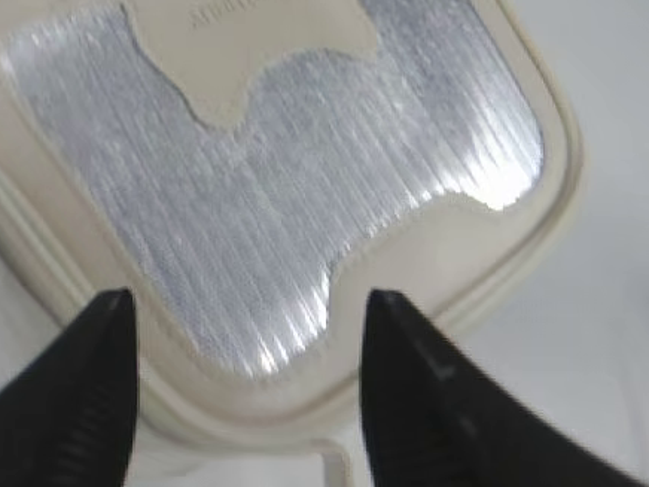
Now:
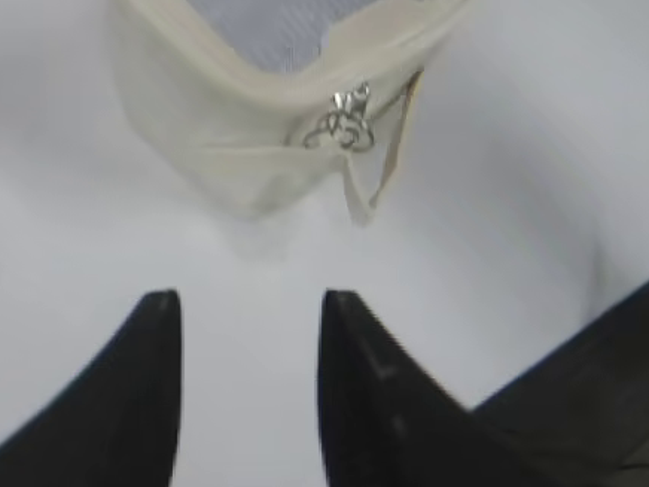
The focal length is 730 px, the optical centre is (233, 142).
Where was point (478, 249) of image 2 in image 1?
hidden
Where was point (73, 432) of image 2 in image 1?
on the gripper
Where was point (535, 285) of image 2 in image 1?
hidden
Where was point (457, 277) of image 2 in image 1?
hidden
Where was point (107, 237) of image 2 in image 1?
out of view
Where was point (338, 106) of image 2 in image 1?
hidden
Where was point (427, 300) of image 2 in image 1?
out of view
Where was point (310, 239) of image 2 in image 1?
hidden
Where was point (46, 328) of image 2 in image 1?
out of view
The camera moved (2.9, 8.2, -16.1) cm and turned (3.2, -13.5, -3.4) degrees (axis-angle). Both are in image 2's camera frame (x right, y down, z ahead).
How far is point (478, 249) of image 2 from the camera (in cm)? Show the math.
Match in image 1: hidden, so can't triangulate
Depth by eye ≈ 46.0 cm
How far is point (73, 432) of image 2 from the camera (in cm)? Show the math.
Match in image 1: it moves with the camera, so can't triangulate
Depth by eye ≈ 7.7 cm
